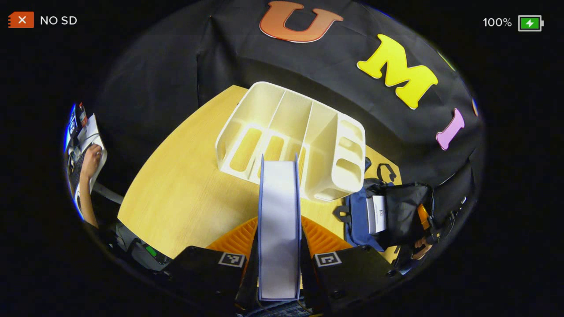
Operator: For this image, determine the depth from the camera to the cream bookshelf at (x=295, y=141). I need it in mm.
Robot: 484 millimeters
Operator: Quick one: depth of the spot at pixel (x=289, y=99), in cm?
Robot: 34.3 centimeters
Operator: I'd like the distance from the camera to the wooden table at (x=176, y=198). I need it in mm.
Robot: 275 millimeters
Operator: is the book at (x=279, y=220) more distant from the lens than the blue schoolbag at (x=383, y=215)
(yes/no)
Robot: No
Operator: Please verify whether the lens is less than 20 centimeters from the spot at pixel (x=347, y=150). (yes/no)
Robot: No
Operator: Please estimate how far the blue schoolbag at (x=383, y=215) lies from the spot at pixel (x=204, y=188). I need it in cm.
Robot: 61.6 centimeters
